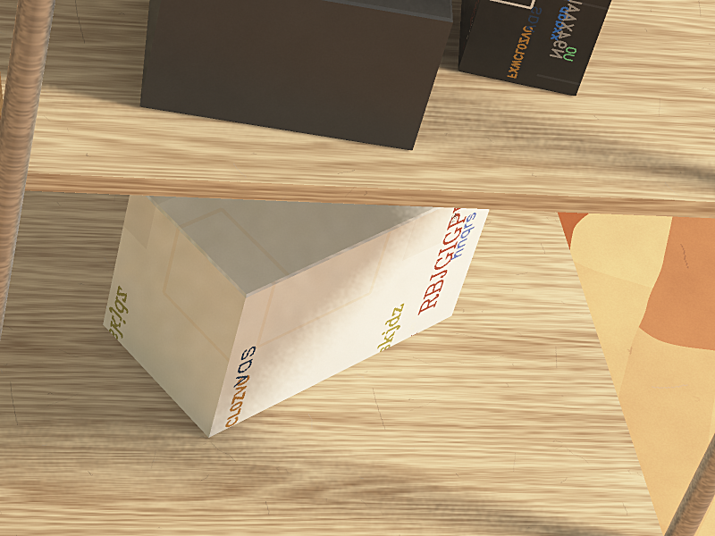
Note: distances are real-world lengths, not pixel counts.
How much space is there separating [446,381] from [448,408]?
1.5 cm

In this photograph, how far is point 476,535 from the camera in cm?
86.5

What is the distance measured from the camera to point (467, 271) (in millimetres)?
967

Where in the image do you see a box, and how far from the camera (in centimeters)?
[276,292], 83.0 centimeters

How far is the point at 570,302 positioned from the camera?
0.967m

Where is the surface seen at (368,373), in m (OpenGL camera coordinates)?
(0.004, -0.042, -0.912)

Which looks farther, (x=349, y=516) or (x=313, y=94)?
(x=349, y=516)

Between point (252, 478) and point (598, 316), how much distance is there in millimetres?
191

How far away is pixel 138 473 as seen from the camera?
851 mm

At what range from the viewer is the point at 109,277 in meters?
0.919

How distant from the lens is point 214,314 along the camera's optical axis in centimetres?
83.6

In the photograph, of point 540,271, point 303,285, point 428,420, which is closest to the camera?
point 303,285

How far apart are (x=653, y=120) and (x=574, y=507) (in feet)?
0.614

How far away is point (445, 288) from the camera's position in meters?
0.924

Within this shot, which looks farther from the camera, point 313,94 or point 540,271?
point 540,271

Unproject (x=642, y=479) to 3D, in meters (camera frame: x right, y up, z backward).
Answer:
(0.112, -0.083, -0.904)

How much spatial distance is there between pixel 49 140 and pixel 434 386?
268 millimetres

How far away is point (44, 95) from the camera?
70.7 cm
